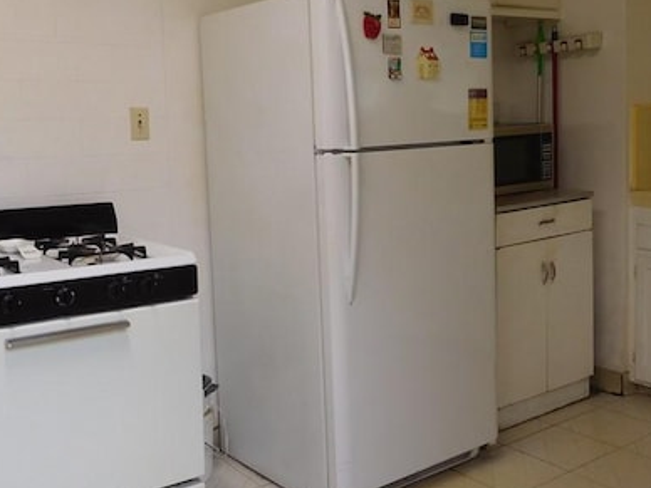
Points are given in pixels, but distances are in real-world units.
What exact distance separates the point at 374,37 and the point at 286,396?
115cm

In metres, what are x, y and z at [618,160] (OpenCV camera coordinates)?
(1.20, -0.34, 3.38)

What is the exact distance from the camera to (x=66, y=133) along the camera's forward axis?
2611 mm

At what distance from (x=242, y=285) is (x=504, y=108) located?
1.54m

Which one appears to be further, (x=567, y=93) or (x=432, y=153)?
(x=567, y=93)

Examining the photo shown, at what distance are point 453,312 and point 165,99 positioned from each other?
120cm

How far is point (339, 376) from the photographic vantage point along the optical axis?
96.9 inches

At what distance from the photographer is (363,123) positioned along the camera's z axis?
7.87ft

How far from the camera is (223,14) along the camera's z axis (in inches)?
106

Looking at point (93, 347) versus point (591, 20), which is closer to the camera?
point (93, 347)

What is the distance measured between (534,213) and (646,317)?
70 cm

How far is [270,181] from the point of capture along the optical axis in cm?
259

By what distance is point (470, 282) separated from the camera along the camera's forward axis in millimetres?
2742

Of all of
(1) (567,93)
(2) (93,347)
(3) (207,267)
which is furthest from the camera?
(1) (567,93)

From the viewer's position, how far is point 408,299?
2577mm

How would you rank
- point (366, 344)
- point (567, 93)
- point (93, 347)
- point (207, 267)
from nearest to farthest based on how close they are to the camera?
point (93, 347) → point (366, 344) → point (207, 267) → point (567, 93)

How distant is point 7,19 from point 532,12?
6.73ft

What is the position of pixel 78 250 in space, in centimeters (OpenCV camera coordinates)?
(-66, 2, 222)

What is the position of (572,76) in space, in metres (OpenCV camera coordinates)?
(1.06, -0.72, 3.52)

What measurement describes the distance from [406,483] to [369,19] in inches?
57.9

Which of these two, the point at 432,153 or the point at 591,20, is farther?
the point at 591,20

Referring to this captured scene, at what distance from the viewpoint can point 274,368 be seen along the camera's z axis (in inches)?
106

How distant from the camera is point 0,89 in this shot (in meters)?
2.48
